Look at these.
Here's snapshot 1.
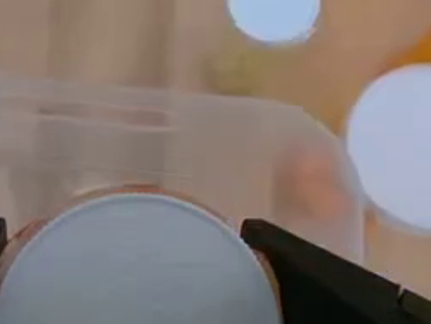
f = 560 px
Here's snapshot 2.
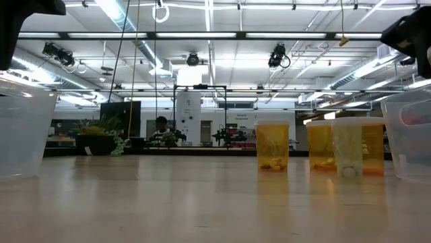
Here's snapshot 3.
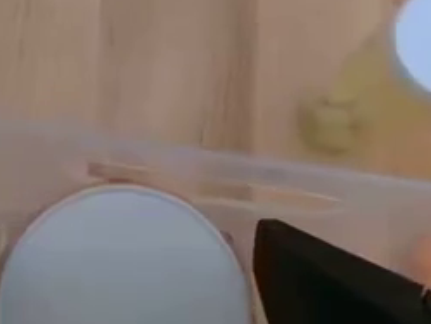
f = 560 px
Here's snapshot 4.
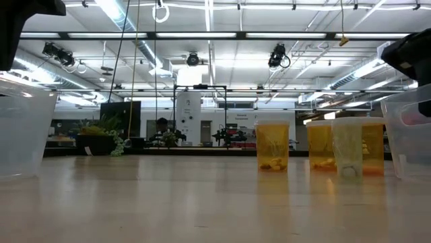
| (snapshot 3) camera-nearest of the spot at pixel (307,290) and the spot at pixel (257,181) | the spot at pixel (307,290) |
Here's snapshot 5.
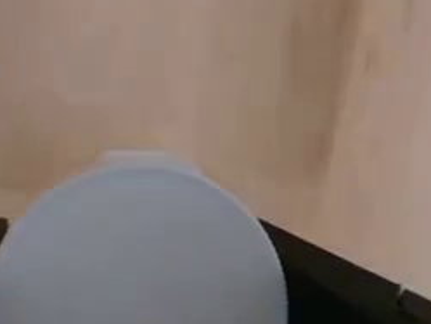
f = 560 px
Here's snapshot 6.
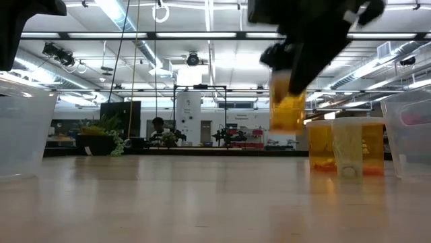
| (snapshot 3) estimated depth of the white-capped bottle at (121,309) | 9.7cm |
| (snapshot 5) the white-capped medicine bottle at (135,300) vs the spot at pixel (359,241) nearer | the white-capped medicine bottle at (135,300) |
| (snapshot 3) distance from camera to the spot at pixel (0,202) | 16.1cm |
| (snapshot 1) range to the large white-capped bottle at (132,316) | 8.5cm |
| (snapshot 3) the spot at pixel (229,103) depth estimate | 18.3cm |
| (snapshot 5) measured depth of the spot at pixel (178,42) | 19.0cm |
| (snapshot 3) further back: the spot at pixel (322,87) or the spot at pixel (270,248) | the spot at pixel (322,87) |
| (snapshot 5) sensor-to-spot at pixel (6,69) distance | 17.6cm |
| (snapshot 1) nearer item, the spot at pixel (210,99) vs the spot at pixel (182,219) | the spot at pixel (182,219) |
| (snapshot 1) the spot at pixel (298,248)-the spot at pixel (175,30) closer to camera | the spot at pixel (298,248) |
